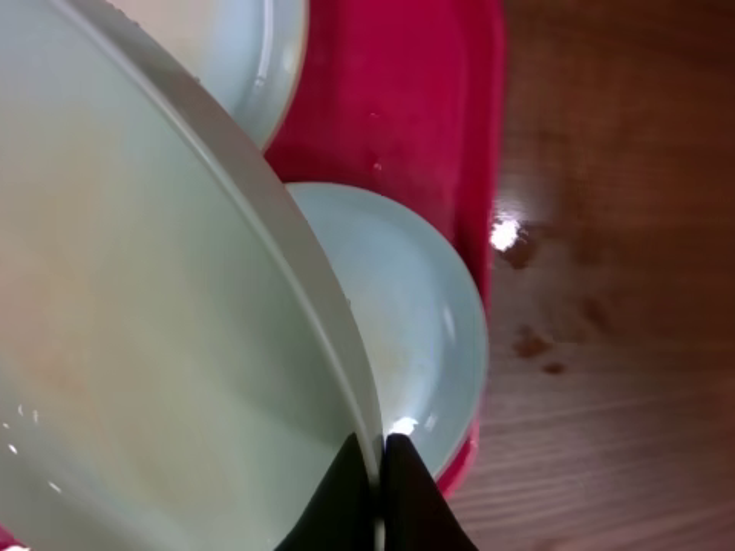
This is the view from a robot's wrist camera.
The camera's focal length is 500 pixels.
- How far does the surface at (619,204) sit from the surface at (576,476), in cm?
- 18.4 centimeters
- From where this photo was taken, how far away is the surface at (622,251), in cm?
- 30.8 centimeters
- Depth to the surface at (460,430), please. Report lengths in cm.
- 27.4 centimeters
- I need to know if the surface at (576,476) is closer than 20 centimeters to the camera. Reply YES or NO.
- NO
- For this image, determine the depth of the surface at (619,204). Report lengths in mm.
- 300 millimeters
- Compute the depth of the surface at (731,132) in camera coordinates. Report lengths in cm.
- 31.8 centimeters
